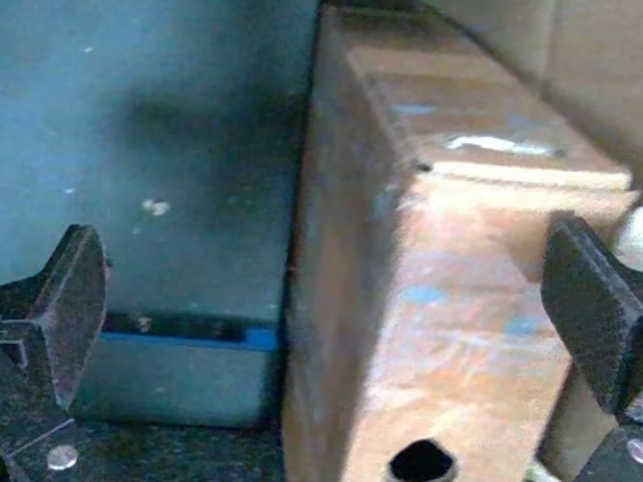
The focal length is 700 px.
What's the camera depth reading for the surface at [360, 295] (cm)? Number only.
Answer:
19.4
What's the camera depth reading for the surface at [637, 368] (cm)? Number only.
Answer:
11.9
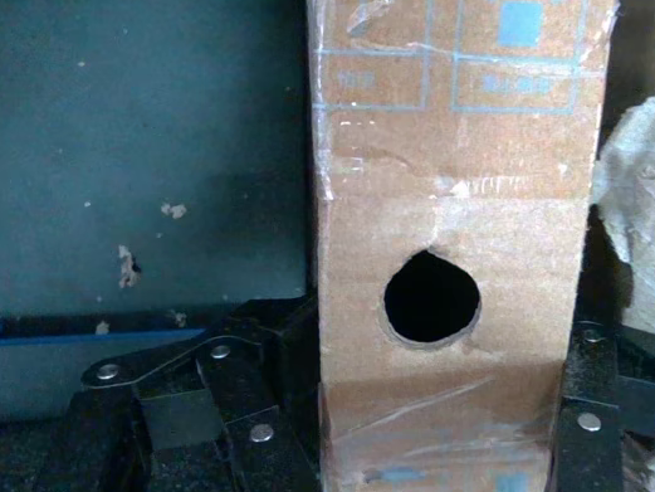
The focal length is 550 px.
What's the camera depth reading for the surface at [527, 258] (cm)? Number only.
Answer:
10.0
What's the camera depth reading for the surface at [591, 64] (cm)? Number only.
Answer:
8.9
